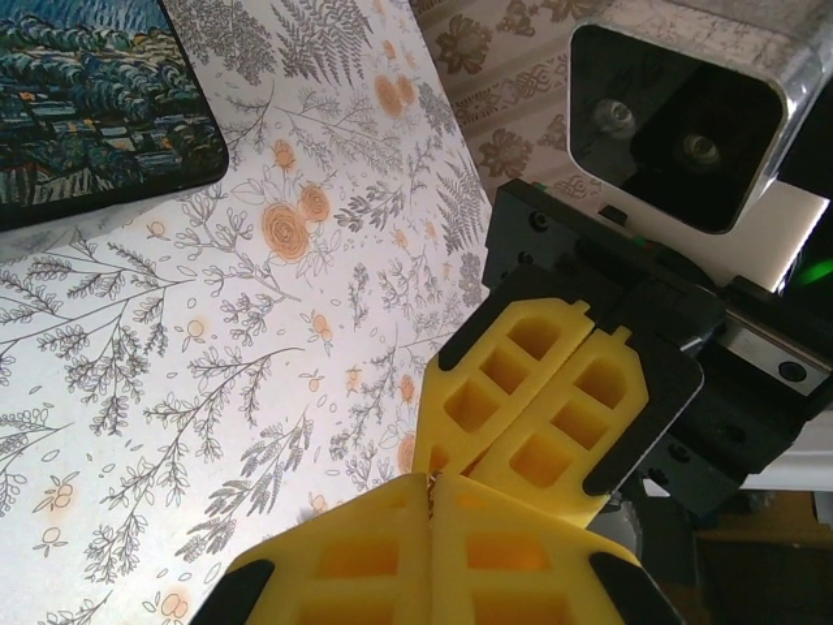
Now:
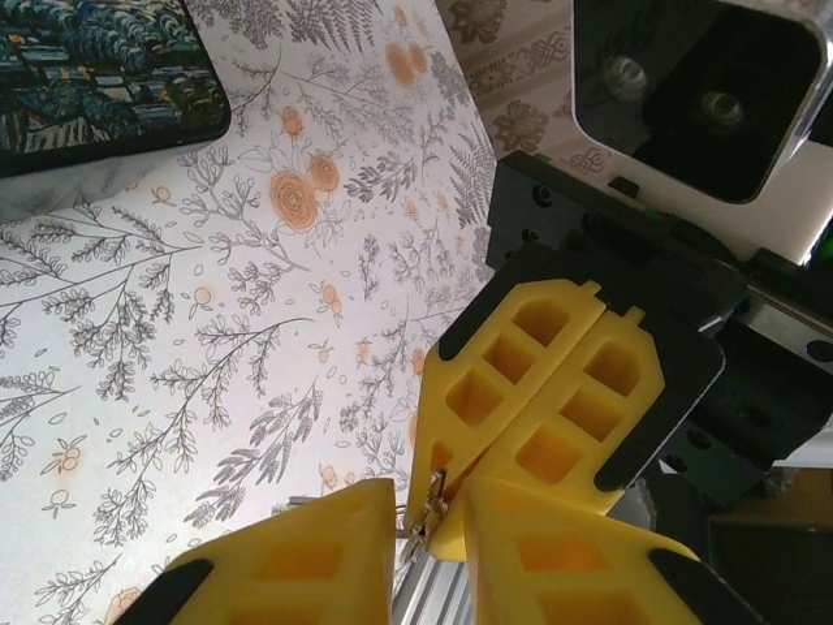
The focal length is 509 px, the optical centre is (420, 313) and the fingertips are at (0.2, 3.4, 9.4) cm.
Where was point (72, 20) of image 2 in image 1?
[79, 75]
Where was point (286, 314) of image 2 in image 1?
[278, 344]
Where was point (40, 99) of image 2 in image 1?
[48, 152]
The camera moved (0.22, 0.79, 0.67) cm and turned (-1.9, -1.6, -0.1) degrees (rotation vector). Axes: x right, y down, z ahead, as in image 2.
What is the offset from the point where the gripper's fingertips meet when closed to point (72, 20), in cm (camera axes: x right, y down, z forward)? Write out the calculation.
Same point in image 1: (79, 75)
Lens distortion: small
Without the rotation = (79, 75) rotated by (1.9, 1.6, 0.1) degrees = (94, 58)
Shift in y = 58 - 20 = 38 px
Pixels from centre = 58 - 313 = -255 px
Depth = (focal length × move down - pixels from centre × move ahead) / shift = (509 × 0.79 - (-255) × 0.67) / 38 = (402.11 - (-170.85)) / 38 = 572.96 / 38 = 15.1 cm
Right of the camera ≈ -10.5 cm
Down from the camera ≈ -8.8 cm
Offset = (right, down, depth) - fingertips = (-10.5, -8.8, 15.1) - (0.2, 3.4, 9.4) = (-10.7, -12.2, 5.7) cm
Is that point where the fingertips would close? no
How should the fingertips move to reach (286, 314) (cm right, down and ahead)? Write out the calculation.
Same point in image 1: (278, 344)
Lens distortion: small
Without the rotation = (278, 344) rotated by (1.9, 1.6, 0.1) degrees = (293, 327)
Shift in y = 327 - 314 = 13 px
Pixels from centre = 327 - 313 = 14 px
Depth = (focal length × move down - pixels from centre × move ahead) / shift = (509 × 0.79 - 14 × 0.67) / 13 = (402.11 - 9.38) / 13 = 392.73 / 13 = 30.2 cm
Right of the camera = (x - centre x) × depth / focal length = (286 - 420) × 30.2 / 509 = -8.0 cm
Down from the camera = (y - centre y) × depth / focal length = (314 - 313) × 30.2 / 509 = 0.1 cm
Offset = (right, down, depth) - fingertips = (-8.0, 0.1, 30.2) - (0.2, 3.4, 9.4) = (-8.2, -3.3, 20.8) cm
Is that point where the fingertips would close? no
